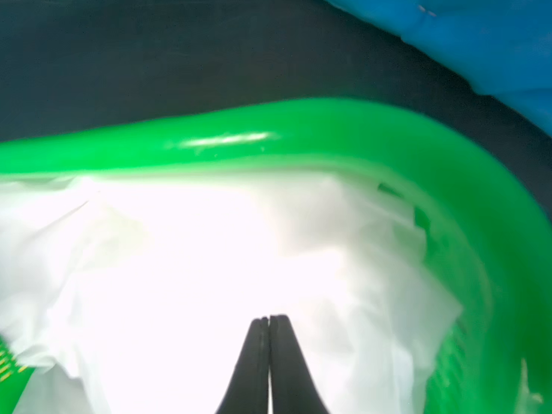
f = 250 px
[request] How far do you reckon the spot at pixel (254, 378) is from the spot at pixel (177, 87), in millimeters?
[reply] 164
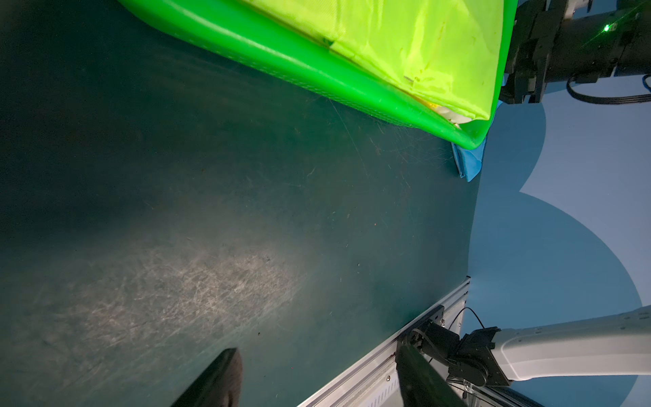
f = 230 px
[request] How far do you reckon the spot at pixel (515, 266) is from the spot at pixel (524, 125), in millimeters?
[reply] 323
